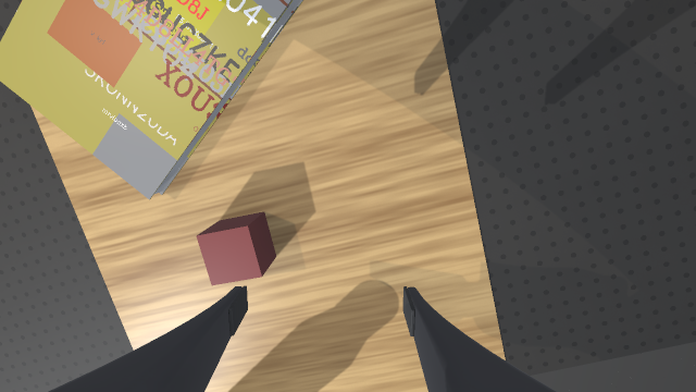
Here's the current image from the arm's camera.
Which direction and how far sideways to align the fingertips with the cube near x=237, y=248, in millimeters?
left 56 millimeters
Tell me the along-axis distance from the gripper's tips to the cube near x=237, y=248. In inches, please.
about 2.3 inches
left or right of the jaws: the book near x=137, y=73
left
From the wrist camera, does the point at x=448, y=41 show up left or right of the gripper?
right
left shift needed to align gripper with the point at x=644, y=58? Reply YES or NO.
NO
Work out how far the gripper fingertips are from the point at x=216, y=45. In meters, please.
about 0.156 meters
